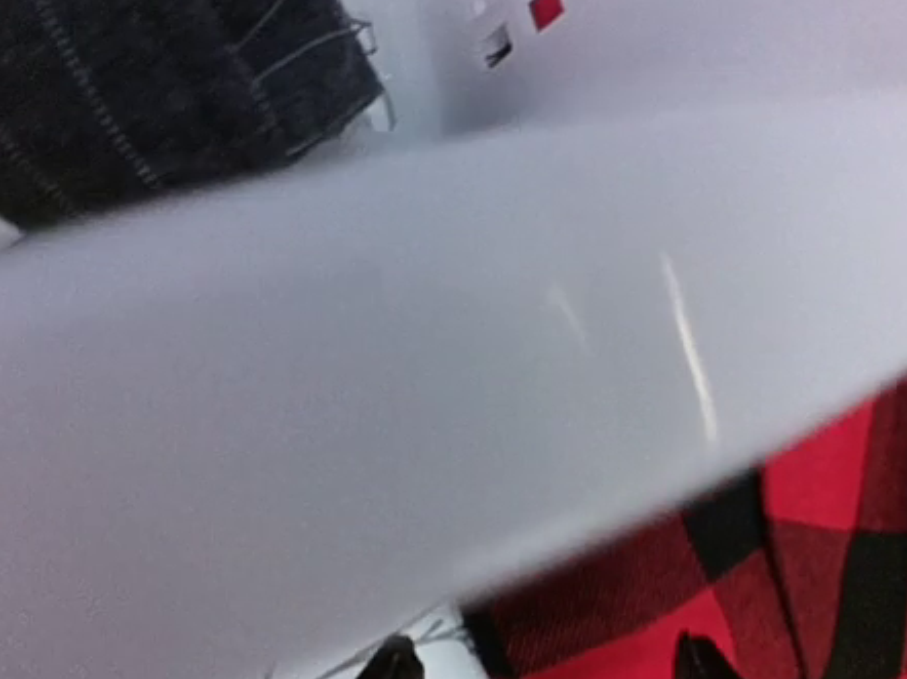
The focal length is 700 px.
Query: After exchanging the two side halves of this picture, would the left half contain the part of the red-and-black check flannel shirt near column 895, row 585?
Result: yes
Query: Would the right arm have the shorter reach to the cloth near column 74, row 83, if arms stood at the photo's left and right edges?
Result: no
